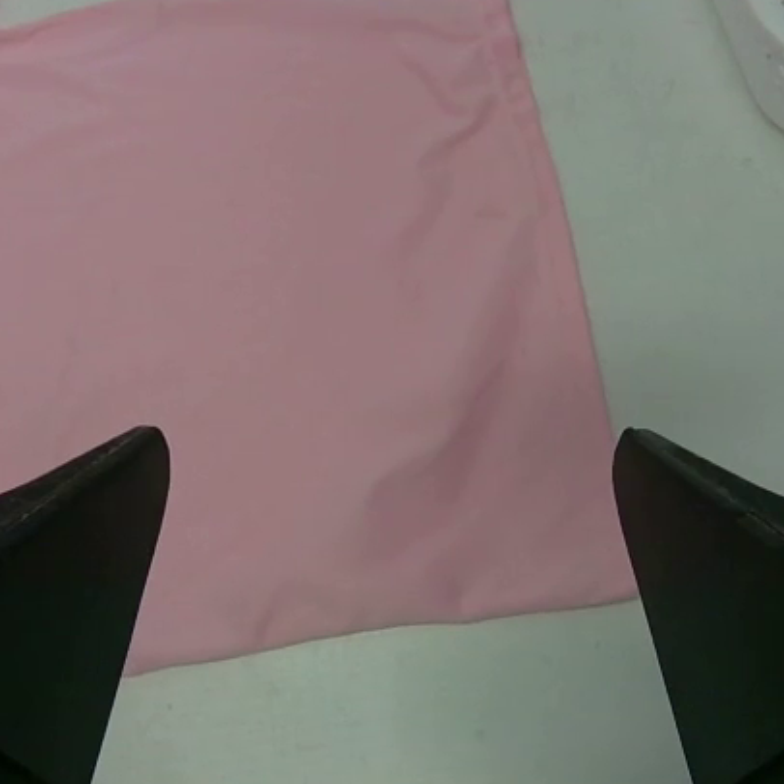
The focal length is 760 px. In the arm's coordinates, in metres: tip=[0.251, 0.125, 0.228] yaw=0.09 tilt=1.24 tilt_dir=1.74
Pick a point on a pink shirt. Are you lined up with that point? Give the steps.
Pink shirt: pixel (236, 207)
Going straight down, the gripper lands at: (482, 551)
Gap right in the picture ~ -0.140 m
Gap up in the picture ~ 0.202 m
Picture right, in the arm's axes = (cos(yaw), sin(yaw)) = (cos(0.09), sin(0.09)) = (0.996, 0.090)
Picture up, in the arm's axes = (-sin(yaw), cos(yaw)) = (-0.090, 0.996)
Move = gap right * picture right + gap up * picture up = -0.140 * (0.996, 0.090) + 0.202 * (-0.090, 0.996) = (-0.158, 0.189) m
Goal = tip + move = (0.251, 0.125) + (-0.158, 0.189) = (0.093, 0.314) m
Distance to move = sqrt((-0.158)**2 + 0.189**2) = 0.246 m
Lined up (within 0.02 m)? 0.246 >= 0.02, so no
